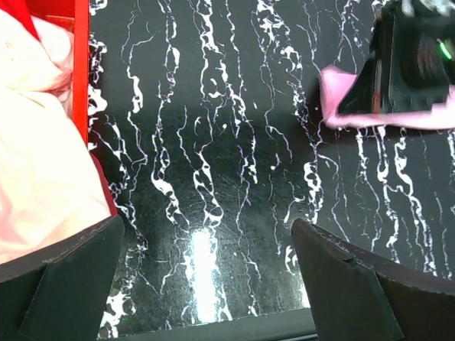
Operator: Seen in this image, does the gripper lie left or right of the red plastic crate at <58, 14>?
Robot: Right.
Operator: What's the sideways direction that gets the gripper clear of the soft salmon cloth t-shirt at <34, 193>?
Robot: Right.
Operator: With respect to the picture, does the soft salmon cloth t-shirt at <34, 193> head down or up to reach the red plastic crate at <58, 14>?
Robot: Up.
